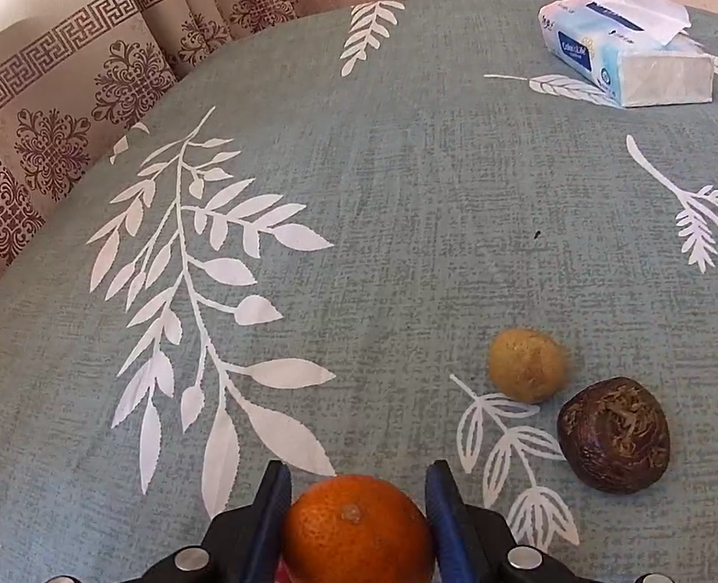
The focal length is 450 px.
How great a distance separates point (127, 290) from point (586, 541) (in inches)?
11.14

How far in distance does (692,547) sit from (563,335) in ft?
0.32

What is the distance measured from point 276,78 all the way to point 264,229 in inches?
9.75

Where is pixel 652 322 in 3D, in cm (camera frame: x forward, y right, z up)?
(15.9, 12.1, -0.8)

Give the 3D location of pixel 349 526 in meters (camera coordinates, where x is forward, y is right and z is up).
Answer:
(0.087, -0.002, -0.050)

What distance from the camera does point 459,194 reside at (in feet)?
0.78

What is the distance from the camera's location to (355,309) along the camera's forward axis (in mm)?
205

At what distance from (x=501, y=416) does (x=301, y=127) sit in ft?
0.86

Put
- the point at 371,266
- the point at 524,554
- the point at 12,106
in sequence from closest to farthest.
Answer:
the point at 524,554 → the point at 371,266 → the point at 12,106

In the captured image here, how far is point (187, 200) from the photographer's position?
1.020 ft

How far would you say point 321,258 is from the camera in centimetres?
23.3

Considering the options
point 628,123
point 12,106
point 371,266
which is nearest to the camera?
point 371,266

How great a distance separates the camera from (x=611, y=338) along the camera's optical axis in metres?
0.16

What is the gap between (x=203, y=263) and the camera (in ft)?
0.85

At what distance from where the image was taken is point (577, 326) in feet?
0.56

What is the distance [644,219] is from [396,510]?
190mm

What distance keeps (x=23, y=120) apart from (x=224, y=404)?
477 millimetres

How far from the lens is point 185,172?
0.34m

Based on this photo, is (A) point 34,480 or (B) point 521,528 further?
(A) point 34,480

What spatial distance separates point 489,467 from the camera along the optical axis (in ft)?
0.47

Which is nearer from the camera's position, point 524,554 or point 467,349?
point 524,554

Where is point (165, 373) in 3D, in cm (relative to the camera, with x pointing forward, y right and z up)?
(21.1, -9.8, -3.9)

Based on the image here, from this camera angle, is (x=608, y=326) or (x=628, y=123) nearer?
(x=608, y=326)
